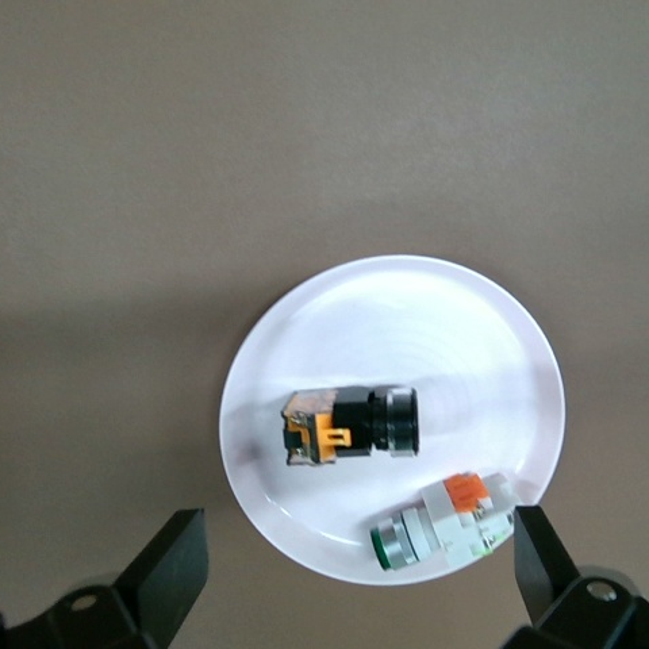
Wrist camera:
Looking at the image, how far left or right of the fingertips is the white plate at (422, 323)?
From here, 2.8cm to the right.

What's the range from the camera to the white plate at (422, 323)?
I'd estimate 28.2cm.

tell me up or down in the wrist image to point at the white plate at (422, 323)
It's up.

